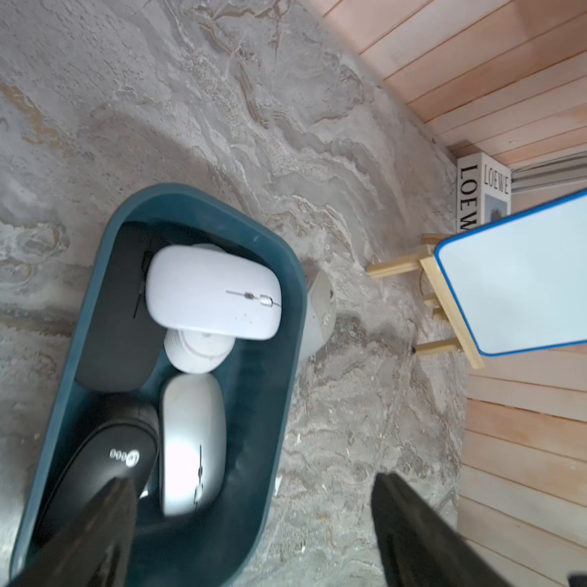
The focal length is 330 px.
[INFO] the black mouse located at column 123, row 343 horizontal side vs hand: Left
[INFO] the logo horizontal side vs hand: Left
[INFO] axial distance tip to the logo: 3.4 in
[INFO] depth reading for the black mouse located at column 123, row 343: 8.7 in
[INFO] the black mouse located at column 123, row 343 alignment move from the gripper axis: Left: 3.4 in / down: 1.4 in
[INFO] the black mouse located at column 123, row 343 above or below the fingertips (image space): Above
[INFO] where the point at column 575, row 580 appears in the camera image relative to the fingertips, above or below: Below
